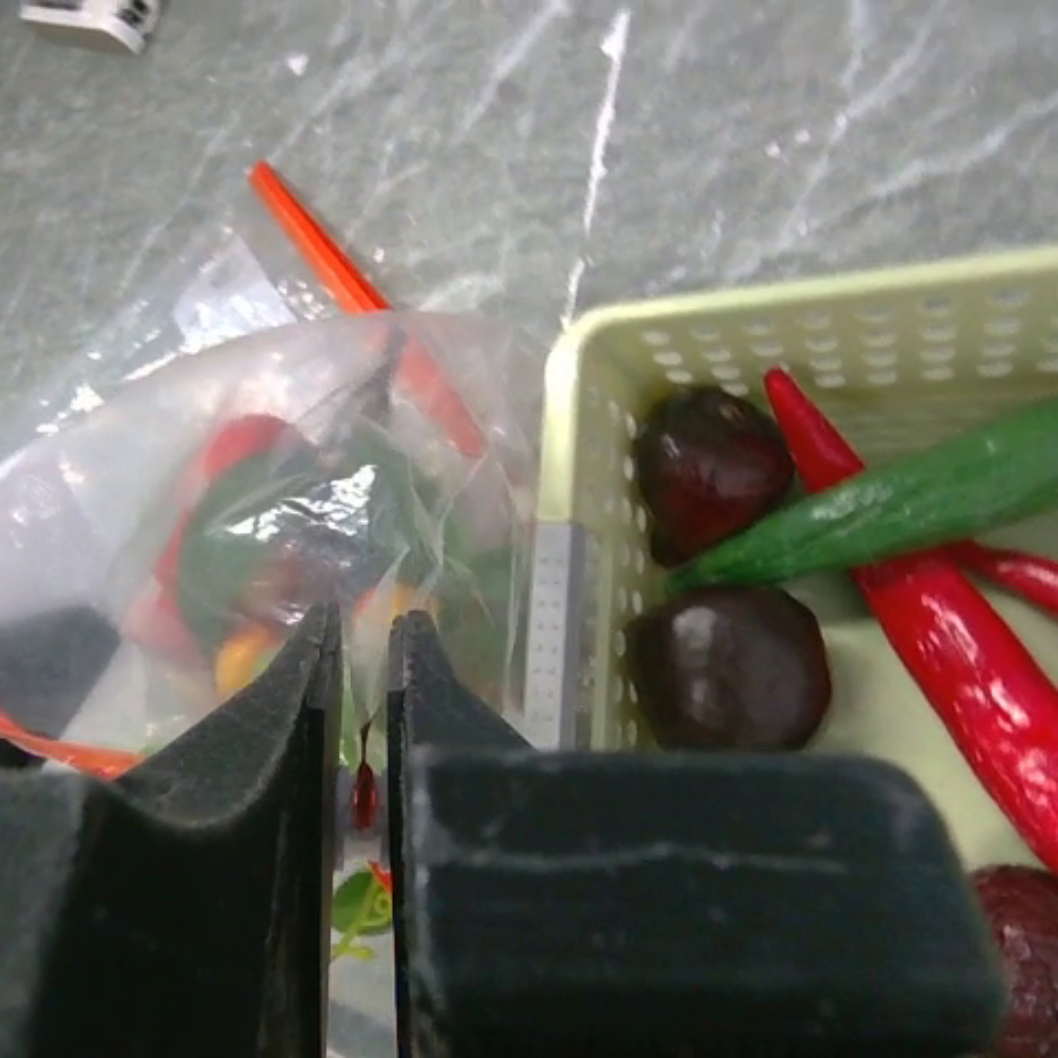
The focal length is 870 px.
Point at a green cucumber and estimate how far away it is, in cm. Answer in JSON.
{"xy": [1026, 463], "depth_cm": 23.4}
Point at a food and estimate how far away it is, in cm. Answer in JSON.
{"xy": [728, 660], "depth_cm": 24.7}
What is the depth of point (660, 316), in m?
0.25
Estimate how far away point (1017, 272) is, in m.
0.20
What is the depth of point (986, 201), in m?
0.28
